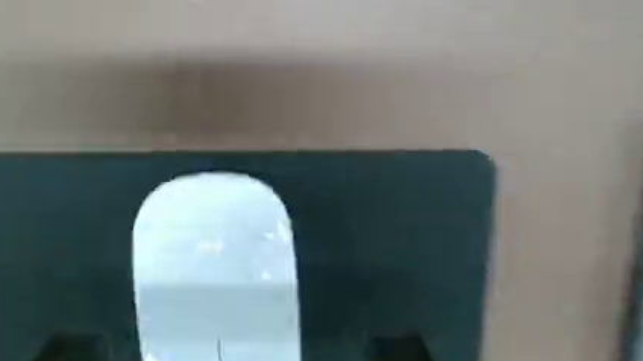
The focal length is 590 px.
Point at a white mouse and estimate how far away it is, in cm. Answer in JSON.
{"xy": [214, 263], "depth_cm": 20.5}
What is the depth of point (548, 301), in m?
0.237
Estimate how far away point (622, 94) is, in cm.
22.0
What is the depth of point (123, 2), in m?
0.213
